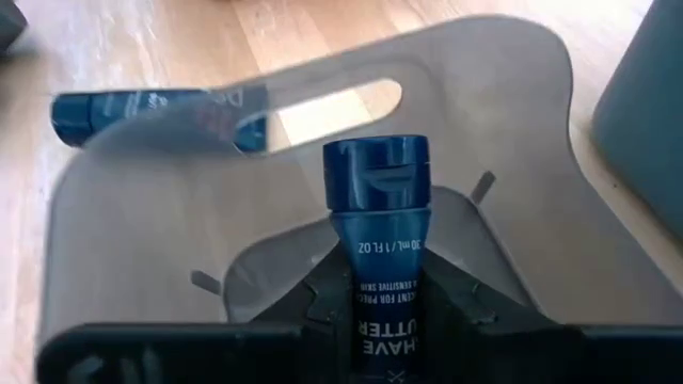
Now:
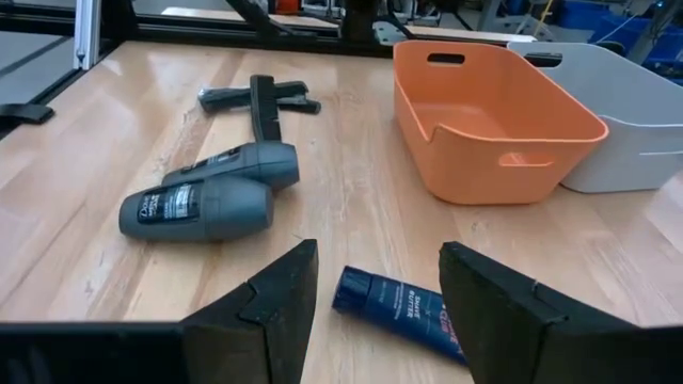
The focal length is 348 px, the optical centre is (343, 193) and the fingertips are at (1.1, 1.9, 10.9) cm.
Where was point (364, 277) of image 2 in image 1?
[80, 99]
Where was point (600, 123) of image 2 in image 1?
out of view
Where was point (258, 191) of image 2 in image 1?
out of view
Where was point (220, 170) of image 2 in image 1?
out of view
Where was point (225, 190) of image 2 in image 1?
out of view
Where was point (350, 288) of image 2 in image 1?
[66, 114]
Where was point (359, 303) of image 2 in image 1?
[83, 125]
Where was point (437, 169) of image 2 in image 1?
out of view
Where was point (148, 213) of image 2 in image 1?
out of view
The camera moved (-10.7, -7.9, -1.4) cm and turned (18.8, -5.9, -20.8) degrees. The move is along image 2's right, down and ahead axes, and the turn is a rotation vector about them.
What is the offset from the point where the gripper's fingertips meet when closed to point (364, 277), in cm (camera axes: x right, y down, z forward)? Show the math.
Match in image 1: (80, 99)
Lens distortion: small
Corrected for the turn = (80, 99) rotated by (-18.8, 5.9, 20.8) degrees = (171, 145)
Shift in x = 171 - 364 = -193 px
Pixels from centre = 171 - 343 = -172 px
Depth = (focal length * move right - pixels from centre * move ahead) / shift = (348 * (-10.7) - (-172) * (-1.4)) / (-193) = (-3723.6 - 240.8) / (-193) = -3964.4 / (-193) = 20.5 cm
Right of the camera = (x - centre x) * depth / focal length = (364 - 343) * 20.5 / 348 = 1.2 cm
Down from the camera = (y - centre y) * depth / focal length = (277 - 193) * 20.5 / 348 = 4.9 cm
Offset = (right, down, depth) - fingertips = (1.2, 4.9, 20.5) - (1.1, 1.9, 10.9) = (0.1, 3.0, 9.6) cm
Is that point where the fingertips would close? no
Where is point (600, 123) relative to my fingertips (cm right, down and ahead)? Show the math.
Match in image 1: out of view, so can't triangulate
Estimated depth ~ 27.3 cm
Right of the camera ~ 20.5 cm
Down from the camera ~ -5.6 cm
Offset = (right, down, depth) - fingertips = (20.5, -5.6, 27.3) - (1.1, 1.9, 10.9) = (19.4, -7.5, 16.4) cm
Is that point where the fingertips would close? no
